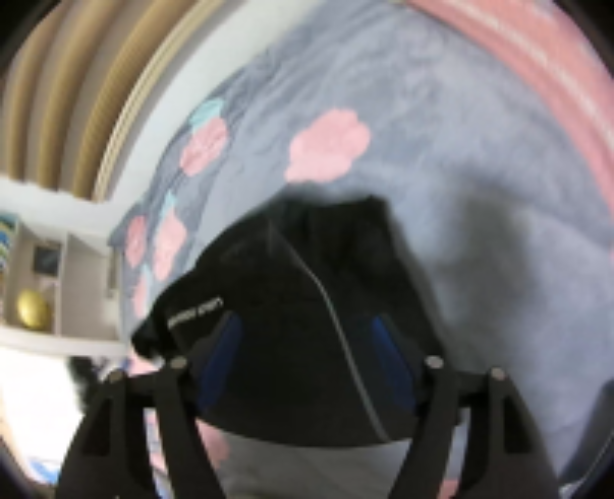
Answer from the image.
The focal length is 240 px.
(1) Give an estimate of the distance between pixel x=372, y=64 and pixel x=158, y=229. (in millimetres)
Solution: Looks like 890 mm.
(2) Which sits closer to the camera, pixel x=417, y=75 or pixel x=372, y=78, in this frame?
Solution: Should be pixel x=417, y=75.
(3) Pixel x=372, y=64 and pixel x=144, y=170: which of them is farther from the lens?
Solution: The farther one is pixel x=144, y=170.
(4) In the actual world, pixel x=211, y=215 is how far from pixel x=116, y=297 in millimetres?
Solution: 1052 mm
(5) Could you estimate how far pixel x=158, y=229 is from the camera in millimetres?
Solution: Close to 796 mm.
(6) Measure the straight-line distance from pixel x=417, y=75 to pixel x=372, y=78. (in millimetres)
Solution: About 84 mm apart.
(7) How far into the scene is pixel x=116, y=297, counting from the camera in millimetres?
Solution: It's 1030 mm away.
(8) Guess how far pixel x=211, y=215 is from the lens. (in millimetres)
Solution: Roughly 546 mm.
